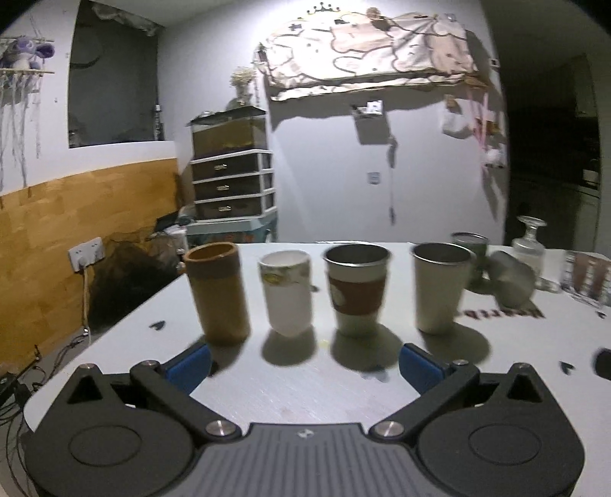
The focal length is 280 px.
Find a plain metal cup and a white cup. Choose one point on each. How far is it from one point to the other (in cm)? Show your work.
Plain metal cup: pixel (442, 266), depth ≈ 29.7 cm
White cup: pixel (285, 271), depth ≈ 32.6 cm
Gap in the image plane ≈ 17.9 cm
Depth gap = 32.6 - 29.7 = 2.9 cm
Total distance = sqrt(gap in the image plane^2 + depth gap^2) = sqrt(17.9^2 + 2.9^2) = 18.1 cm
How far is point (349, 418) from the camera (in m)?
0.240
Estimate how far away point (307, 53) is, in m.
1.010
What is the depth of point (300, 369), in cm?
31.0
